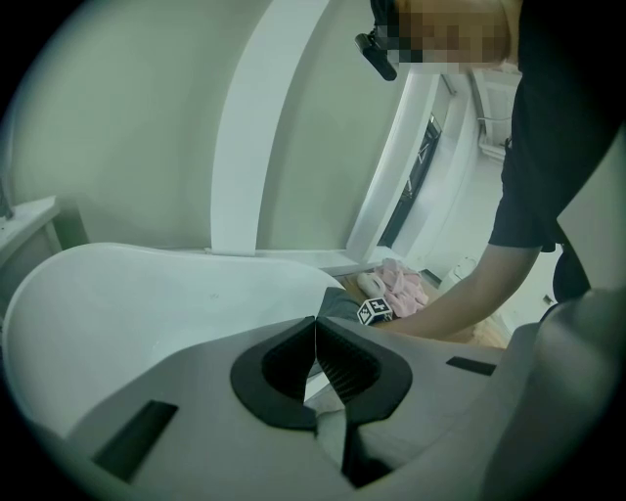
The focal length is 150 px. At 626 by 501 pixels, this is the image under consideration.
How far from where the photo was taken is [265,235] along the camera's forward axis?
0.89 metres

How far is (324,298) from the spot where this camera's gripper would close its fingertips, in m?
0.64

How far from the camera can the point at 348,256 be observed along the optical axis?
4.136 feet

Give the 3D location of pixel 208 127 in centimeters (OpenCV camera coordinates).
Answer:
(-44.1, -50.3, 44.3)

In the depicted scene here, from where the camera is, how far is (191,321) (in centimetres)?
58.7

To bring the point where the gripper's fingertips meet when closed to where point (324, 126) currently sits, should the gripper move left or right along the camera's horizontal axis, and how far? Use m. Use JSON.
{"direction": "right", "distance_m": 0.050}

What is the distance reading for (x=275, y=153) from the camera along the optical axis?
0.64m

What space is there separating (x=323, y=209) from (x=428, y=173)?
1.65 metres

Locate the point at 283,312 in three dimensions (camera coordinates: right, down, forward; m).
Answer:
(-0.178, 0.392, 0.822)

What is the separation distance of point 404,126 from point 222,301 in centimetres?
165.2

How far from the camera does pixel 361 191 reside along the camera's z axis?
40.34 inches

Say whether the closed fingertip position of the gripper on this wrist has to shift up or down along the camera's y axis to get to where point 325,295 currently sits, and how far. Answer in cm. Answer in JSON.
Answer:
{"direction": "down", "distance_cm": 18.9}

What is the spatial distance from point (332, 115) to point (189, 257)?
0.98 meters

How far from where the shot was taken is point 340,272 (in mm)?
1137

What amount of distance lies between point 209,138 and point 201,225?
428mm

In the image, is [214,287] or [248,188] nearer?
[248,188]

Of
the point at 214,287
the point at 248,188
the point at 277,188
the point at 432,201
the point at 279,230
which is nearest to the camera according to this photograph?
the point at 248,188

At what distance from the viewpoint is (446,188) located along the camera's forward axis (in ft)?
4.56

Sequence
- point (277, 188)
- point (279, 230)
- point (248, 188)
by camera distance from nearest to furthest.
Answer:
point (248, 188)
point (277, 188)
point (279, 230)

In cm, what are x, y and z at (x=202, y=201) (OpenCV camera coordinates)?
(-53.8, -22.2, 60.7)

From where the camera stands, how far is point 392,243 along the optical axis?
196.7 cm

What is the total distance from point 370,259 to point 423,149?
4.774 ft

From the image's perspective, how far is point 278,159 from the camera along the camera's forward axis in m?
0.66

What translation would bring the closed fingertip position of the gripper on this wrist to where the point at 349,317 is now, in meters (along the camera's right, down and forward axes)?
(0.138, 0.231, 0.439)

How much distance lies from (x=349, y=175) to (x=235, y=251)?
0.83m

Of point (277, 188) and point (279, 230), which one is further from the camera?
point (279, 230)

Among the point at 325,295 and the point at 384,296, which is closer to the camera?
the point at 384,296
